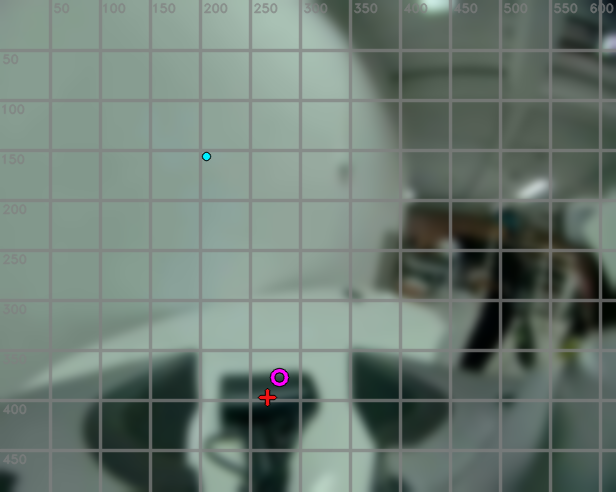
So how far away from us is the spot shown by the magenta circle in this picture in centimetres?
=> 20.1cm.
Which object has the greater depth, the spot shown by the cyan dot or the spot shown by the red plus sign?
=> The spot shown by the cyan dot.
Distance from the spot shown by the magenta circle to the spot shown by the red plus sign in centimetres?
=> 3.4cm.
